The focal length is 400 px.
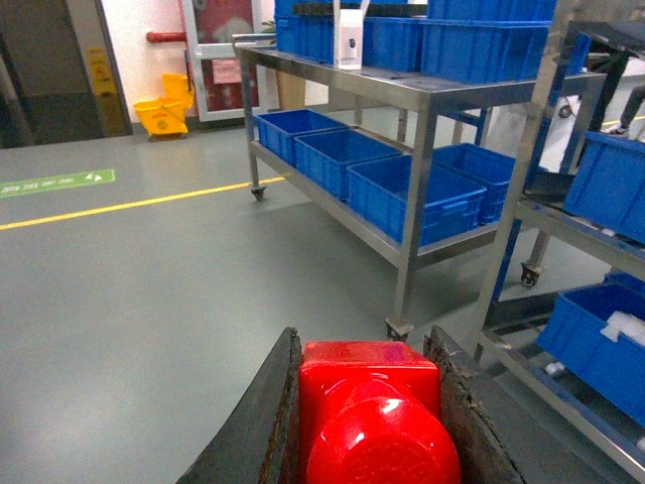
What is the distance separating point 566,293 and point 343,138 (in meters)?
1.323

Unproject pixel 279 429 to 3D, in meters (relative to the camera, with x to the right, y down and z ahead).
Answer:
(-0.008, 0.030, 0.070)

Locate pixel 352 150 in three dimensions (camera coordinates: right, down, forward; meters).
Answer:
(0.123, -0.518, 2.055)

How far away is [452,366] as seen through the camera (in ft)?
0.274

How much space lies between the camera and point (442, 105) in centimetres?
105.7

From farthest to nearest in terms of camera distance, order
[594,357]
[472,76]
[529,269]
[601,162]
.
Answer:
[529,269] → [472,76] → [594,357] → [601,162]

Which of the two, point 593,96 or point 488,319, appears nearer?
point 488,319

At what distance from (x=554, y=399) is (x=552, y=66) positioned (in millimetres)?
779

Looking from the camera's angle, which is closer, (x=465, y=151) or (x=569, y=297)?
(x=569, y=297)

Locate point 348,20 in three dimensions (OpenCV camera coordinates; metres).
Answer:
(0.073, -0.833, 1.442)

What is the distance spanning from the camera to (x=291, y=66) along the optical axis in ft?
5.606

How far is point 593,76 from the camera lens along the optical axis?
1304mm

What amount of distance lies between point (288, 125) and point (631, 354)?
195.8 cm

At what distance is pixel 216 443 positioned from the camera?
0.066 meters

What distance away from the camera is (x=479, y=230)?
1.449 metres

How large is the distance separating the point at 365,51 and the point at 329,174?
0.499m

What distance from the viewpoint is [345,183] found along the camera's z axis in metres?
1.652

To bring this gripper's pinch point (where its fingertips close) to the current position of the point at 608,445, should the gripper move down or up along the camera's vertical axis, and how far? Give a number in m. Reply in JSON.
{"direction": "down", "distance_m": 0.405}

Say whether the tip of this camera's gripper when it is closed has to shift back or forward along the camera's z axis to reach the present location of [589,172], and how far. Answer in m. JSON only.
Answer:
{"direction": "forward", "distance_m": 0.774}

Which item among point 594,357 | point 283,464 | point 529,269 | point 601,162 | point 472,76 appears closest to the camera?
point 283,464

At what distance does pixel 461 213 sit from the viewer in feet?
4.501

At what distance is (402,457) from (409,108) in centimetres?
114.2

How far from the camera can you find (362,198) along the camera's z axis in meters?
1.524

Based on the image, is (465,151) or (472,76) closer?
(472,76)

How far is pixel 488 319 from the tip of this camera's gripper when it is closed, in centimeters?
116.1

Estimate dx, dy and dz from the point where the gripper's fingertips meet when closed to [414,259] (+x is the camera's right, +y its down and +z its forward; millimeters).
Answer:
(268, 0, 1194)

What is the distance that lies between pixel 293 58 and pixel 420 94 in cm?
92.2
